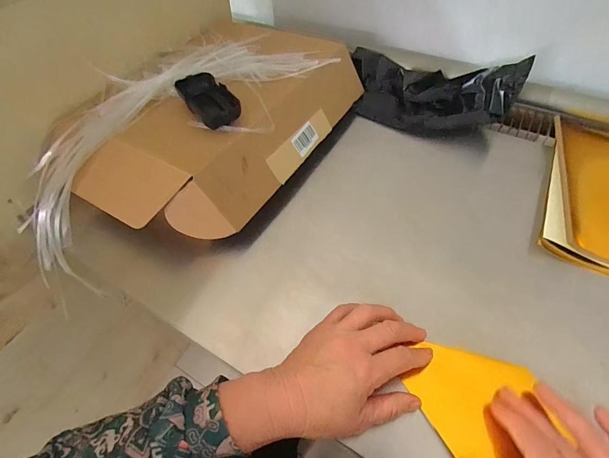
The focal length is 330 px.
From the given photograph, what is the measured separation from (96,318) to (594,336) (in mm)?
793

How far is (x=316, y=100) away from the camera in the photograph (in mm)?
481

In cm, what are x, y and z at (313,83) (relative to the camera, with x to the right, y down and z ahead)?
(1.4, -20.8, 47.2)

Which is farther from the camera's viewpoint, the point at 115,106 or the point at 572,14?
the point at 572,14

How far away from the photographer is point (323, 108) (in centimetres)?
49.2

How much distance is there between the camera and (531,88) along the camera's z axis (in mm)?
507

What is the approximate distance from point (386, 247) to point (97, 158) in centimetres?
36.8

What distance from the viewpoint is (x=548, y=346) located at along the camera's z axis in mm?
324

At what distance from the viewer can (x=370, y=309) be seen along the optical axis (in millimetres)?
318

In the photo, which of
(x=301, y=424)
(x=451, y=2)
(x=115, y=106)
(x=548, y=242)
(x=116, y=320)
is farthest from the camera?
(x=116, y=320)

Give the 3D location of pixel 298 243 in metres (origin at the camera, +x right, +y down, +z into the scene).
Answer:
(-0.007, 0.019, 0.413)

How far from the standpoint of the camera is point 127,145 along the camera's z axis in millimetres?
401

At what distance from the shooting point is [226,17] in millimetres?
648

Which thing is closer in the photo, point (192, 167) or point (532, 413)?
point (532, 413)

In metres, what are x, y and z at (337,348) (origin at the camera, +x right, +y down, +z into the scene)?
(0.029, 0.104, 0.290)

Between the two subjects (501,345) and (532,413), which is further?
(501,345)

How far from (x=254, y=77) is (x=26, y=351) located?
1.924 ft

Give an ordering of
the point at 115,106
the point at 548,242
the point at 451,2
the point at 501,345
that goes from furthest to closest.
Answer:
the point at 451,2 → the point at 115,106 → the point at 548,242 → the point at 501,345

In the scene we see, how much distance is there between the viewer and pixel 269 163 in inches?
16.68

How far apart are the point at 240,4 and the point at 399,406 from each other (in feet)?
2.507

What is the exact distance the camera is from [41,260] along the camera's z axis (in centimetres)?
45.5

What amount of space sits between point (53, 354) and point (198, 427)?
0.524 m

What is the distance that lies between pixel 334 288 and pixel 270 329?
8.4 cm
